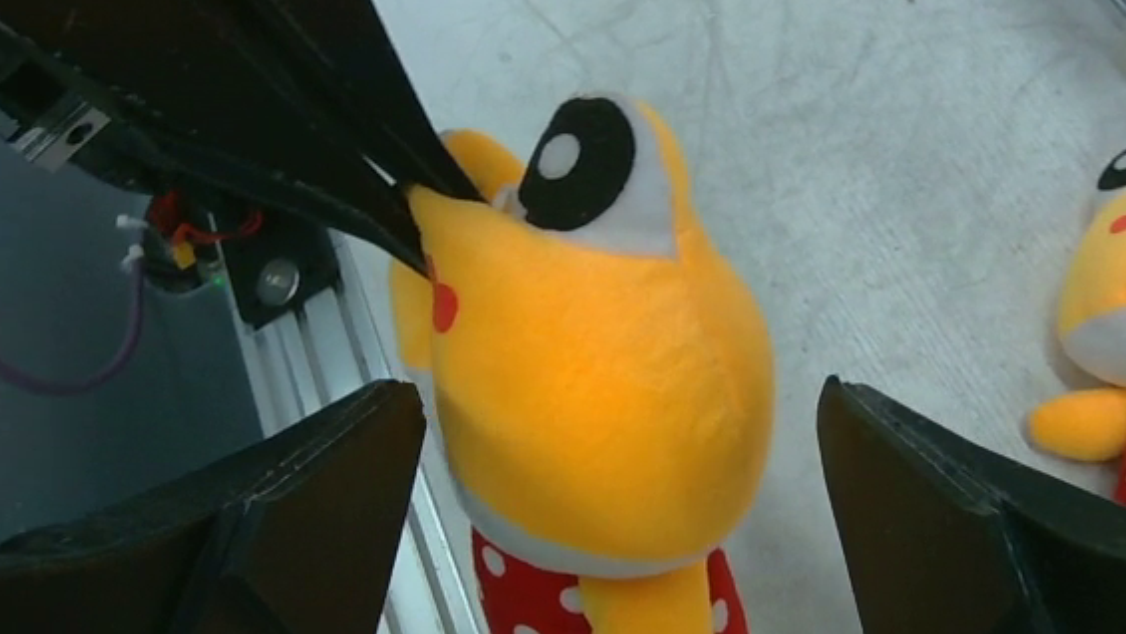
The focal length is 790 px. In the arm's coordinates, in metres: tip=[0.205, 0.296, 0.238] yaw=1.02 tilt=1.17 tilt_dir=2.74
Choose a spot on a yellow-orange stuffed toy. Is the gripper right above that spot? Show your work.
Yellow-orange stuffed toy: pixel (586, 337)
Where the gripper would land: (604, 383)
Gap right in the image ≈ 0.002 m
Gap up in the image ≈ 0.005 m
Image right, in the arm's axes = (cos(yaw), sin(yaw)) = (cos(1.02), sin(1.02)) = (0.523, 0.852)
Image up, in the arm's axes = (-sin(yaw), cos(yaw)) = (-0.852, 0.523)
Move = gap right · image right + gap up · image up = 0.002 · (0.523, 0.852) + 0.005 · (-0.852, 0.523) = (-0.003, 0.004) m
New position = tip + move = (0.205, 0.296) + (-0.003, 0.004) = (0.202, 0.300) m
Distance to move = √((-0.003)² + 0.004²) = 0.005 m
Lined up (within 0.02 m)? 0.005 < 0.02, so yes
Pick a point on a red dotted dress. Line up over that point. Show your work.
Red dotted dress: pixel (533, 607)
Where the gripper would land: (604, 383)
Gap right in the image ≈ -0.029 m
Gap up in the image ≈ -0.045 m
Image right, in the arm's axes = (cos(yaw), sin(yaw)) = (cos(1.02), sin(1.02)) = (0.523, 0.852)
Image up, in the arm's axes = (-sin(yaw), cos(yaw)) = (-0.852, 0.523)
Move = gap right · image right + gap up · image up = -0.029 · (0.523, 0.852) + (-0.045) · (-0.852, 0.523) = (0.023, -0.048) m
New position = tip + move = (0.205, 0.296) + (0.023, -0.048) = (0.228, 0.248) m
Distance to move = √(0.023² + (-0.048)²) = 0.053 m
Lined up before moving (within 0.02 m)? 0.053 ≥ 0.02, so no
